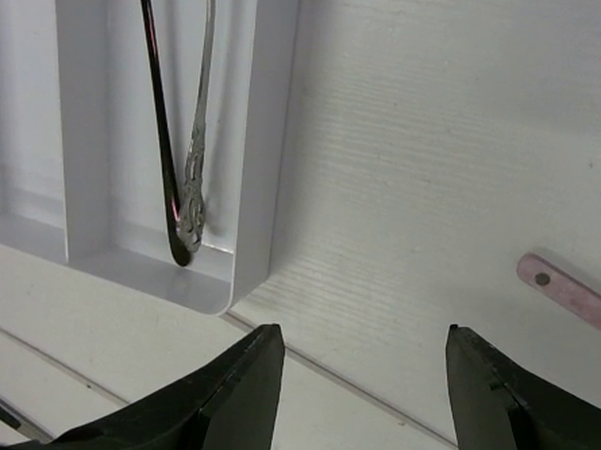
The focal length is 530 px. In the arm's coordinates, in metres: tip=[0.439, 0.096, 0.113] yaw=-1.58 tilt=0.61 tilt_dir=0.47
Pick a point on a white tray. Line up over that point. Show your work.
White tray: pixel (46, 146)
Spot straight below the gripper: (436, 237)
Error right in the image ≈ -0.224 m
Error up in the image ≈ 0.037 m
Image right, in the arm's axes = (cos(yaw), sin(yaw)) = (cos(-1.58), sin(-1.58)) = (-0.009, -1.000)
Image up, in the arm's axes = (-sin(yaw), cos(yaw)) = (1.000, -0.009)
Move = error right × image right + error up × image up = -0.224 × (-0.009, -1.000) + 0.037 × (1.000, -0.009) = (0.039, 0.224) m
Target = tip + move = (0.439, 0.096) + (0.039, 0.224) = (0.478, 0.320) m
Length of the move = √(0.039² + 0.224²) = 0.227 m
Lined up to begin with (within 0.02 m)? 0.227 ≥ 0.02, so no
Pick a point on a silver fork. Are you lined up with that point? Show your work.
Silver fork: pixel (191, 223)
Spot straight below the gripper: (436, 237)
Error right in the image ≈ -0.122 m
Error up in the image ≈ 0.002 m
Image right, in the arm's axes = (cos(yaw), sin(yaw)) = (cos(-1.58), sin(-1.58)) = (-0.009, -1.000)
Image up, in the arm's axes = (-sin(yaw), cos(yaw)) = (1.000, -0.009)
Move = error right × image right + error up × image up = -0.122 × (-0.009, -1.000) + 0.002 × (1.000, -0.009) = (0.003, 0.122) m
Target = tip + move = (0.439, 0.096) + (0.003, 0.122) = (0.442, 0.218) m
Length of the move = √(0.003² + 0.122²) = 0.122 m
Lined up (within 0.02 m)? 0.122 ≥ 0.02, so no
